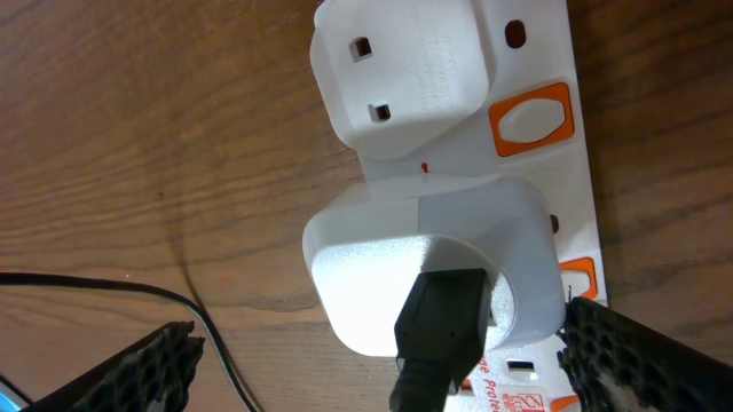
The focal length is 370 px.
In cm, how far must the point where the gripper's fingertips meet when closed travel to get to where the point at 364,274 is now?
1.7

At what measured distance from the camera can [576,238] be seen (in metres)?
0.112

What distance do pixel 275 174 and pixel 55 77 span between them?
0.447 ft

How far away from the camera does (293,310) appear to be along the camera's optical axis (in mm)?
202

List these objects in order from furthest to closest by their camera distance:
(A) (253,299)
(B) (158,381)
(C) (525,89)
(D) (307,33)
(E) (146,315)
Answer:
1. (E) (146,315)
2. (A) (253,299)
3. (D) (307,33)
4. (C) (525,89)
5. (B) (158,381)

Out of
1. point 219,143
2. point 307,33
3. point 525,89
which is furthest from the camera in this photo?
point 219,143

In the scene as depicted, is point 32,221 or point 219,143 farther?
point 32,221

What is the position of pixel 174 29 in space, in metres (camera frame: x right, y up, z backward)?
(-0.081, 0.075, -0.158)

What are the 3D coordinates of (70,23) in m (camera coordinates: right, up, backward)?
(-0.140, 0.087, -0.177)

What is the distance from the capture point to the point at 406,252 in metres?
0.090

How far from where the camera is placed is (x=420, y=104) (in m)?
0.105

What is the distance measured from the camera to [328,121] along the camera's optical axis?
0.151 metres

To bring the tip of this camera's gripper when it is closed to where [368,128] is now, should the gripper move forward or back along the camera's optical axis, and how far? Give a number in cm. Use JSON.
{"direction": "forward", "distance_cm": 1.9}

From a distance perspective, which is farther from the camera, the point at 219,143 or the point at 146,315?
the point at 146,315

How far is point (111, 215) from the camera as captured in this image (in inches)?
8.88

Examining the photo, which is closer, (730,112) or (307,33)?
(730,112)

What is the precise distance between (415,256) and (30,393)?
52.6 centimetres

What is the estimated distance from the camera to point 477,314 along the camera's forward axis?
7.1 centimetres

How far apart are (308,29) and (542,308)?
12.1 cm

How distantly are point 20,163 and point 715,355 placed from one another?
37.2cm

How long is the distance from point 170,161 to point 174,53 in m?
0.055

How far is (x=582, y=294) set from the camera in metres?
0.118

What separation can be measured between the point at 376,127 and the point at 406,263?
0.143 ft

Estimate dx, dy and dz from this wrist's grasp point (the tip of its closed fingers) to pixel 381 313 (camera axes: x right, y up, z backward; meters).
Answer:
(0.005, 0.005, -0.007)

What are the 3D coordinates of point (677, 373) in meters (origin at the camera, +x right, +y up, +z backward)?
(0.052, -0.028, -0.061)

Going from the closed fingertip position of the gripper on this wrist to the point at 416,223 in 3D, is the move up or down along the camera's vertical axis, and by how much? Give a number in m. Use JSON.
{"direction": "up", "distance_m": 0.030}

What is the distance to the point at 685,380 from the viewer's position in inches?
2.35
